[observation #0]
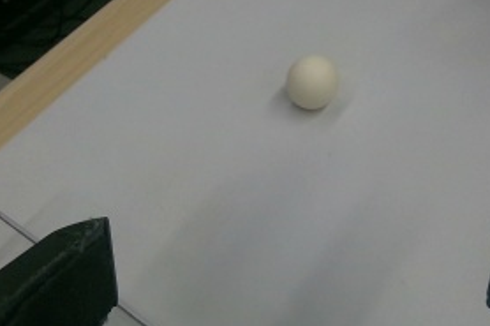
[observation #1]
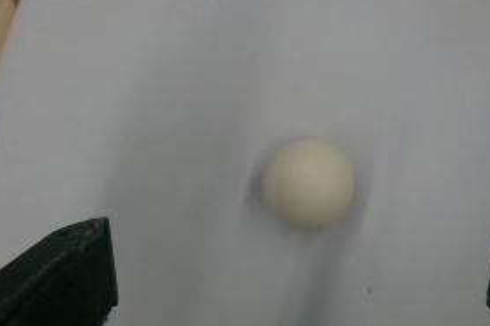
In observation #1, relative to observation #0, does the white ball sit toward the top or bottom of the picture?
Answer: bottom
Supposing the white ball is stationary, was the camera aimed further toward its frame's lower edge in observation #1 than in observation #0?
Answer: no
